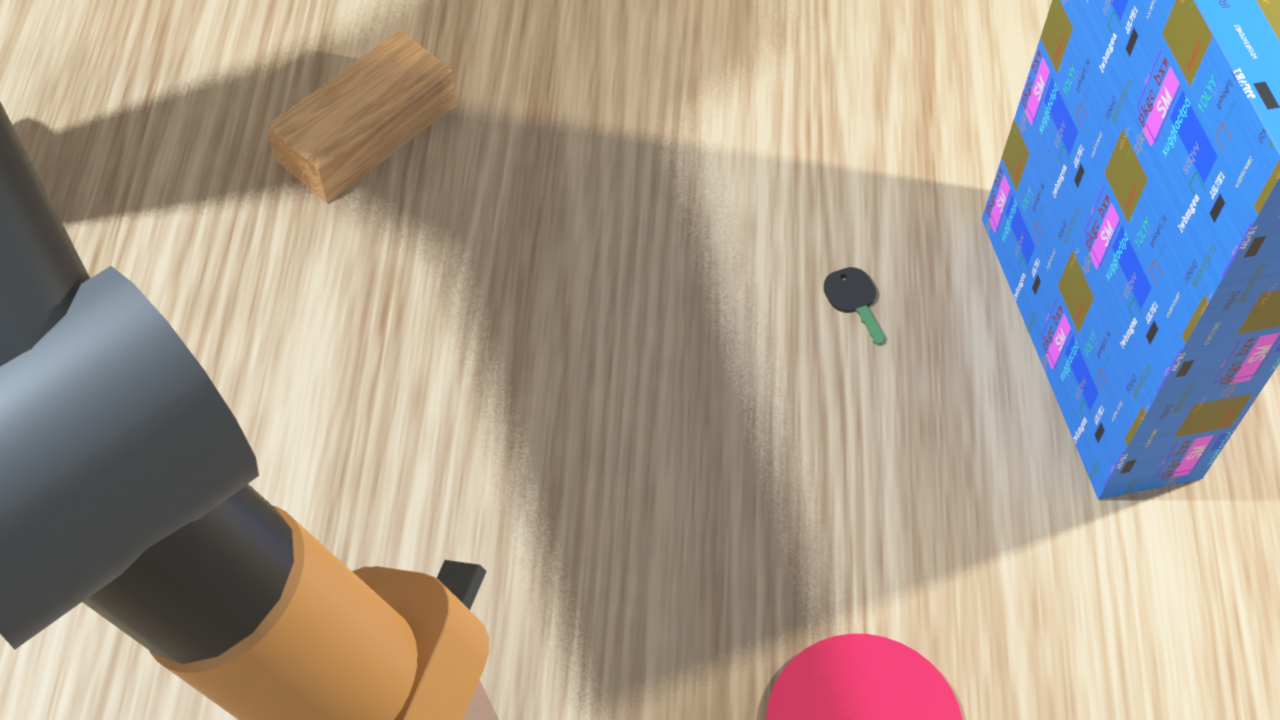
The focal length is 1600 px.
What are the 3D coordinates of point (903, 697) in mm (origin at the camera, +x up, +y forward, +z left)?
(-167, 793, -130)

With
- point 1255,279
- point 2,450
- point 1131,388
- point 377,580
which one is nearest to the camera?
point 2,450

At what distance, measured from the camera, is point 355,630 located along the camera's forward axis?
0.486 m

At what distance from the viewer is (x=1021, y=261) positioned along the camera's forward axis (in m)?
0.905

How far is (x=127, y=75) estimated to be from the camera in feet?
3.303

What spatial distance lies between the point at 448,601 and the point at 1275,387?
0.561 metres

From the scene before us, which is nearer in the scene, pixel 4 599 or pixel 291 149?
pixel 4 599

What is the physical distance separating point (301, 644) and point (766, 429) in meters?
0.445

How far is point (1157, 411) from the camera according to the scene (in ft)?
2.560

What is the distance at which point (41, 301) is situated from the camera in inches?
16.04

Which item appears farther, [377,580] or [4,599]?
[377,580]

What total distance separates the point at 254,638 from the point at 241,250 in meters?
0.515

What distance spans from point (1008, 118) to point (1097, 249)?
219 millimetres

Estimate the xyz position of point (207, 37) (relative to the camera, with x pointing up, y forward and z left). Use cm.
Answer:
(20.6, 102.5, 27.6)

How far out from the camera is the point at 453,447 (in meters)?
0.869

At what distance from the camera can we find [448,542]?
0.839m

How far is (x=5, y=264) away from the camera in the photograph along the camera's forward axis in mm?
405

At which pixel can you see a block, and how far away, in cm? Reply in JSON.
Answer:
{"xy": [362, 115], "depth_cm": 94.8}
